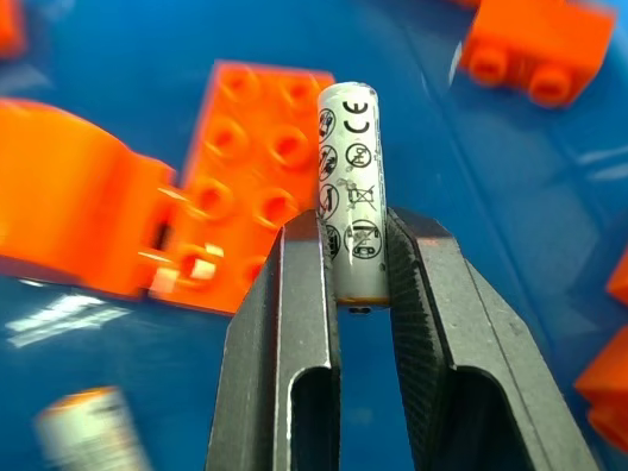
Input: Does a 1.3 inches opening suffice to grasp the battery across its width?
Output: Yes
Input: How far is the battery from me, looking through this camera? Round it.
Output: Approximately 4 inches.
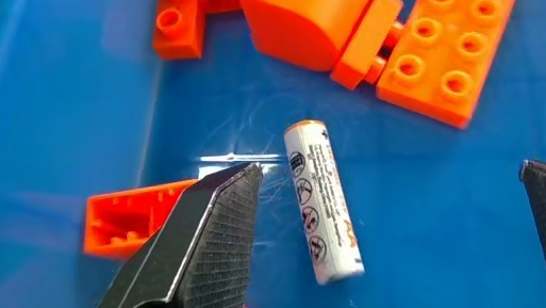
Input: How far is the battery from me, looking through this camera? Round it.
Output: Approximately 5 inches.
